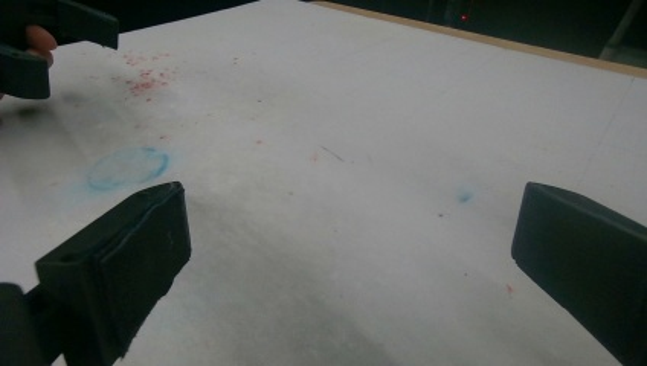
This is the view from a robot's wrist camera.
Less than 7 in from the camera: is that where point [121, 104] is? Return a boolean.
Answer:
false
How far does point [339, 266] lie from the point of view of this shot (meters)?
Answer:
0.157 m
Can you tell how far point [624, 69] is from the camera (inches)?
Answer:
14.7 in
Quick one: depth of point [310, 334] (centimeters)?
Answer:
13.2 cm
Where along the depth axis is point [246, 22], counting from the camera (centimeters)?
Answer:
46.5 cm
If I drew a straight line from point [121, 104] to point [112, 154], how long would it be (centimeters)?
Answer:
7.7 cm
